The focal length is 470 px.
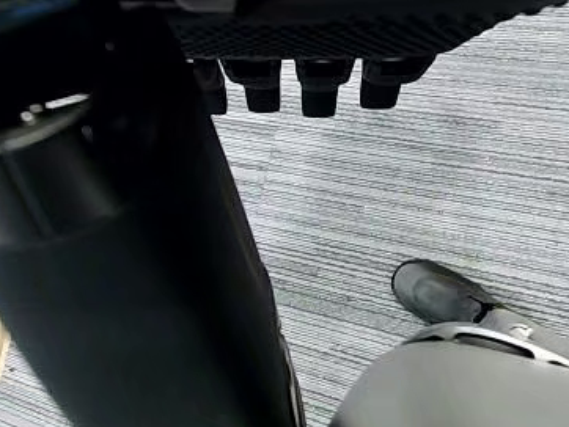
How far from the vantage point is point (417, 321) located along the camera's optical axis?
0.59 m

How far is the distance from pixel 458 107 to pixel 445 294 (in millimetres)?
241

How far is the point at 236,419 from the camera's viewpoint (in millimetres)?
74

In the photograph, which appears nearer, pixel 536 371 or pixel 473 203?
pixel 536 371

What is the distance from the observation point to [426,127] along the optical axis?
61.5 centimetres

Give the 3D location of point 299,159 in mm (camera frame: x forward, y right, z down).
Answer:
(668, 21, -78)

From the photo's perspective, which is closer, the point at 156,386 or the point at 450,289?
the point at 156,386

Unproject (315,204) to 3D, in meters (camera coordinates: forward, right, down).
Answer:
(0.651, 0.042, -0.013)

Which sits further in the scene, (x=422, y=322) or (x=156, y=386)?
(x=422, y=322)

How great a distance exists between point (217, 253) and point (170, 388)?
0.065 feet

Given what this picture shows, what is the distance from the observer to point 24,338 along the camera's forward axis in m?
0.06

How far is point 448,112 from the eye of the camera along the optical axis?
1.995ft

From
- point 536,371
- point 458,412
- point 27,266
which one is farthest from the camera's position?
point 536,371

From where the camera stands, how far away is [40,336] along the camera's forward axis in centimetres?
6.2

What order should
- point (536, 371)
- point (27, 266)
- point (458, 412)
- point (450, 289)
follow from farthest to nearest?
point (450, 289) > point (536, 371) > point (458, 412) > point (27, 266)

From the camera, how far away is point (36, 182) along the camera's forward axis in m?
0.05

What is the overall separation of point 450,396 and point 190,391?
0.200 feet

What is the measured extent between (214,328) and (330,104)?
11.2cm

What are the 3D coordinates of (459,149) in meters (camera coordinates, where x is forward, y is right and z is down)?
(0.598, 0.224, -0.082)

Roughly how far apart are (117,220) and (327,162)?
0.61 metres

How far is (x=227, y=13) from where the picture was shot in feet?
0.20

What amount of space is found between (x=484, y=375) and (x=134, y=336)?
0.282 ft

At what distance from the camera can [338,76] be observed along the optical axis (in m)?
0.14
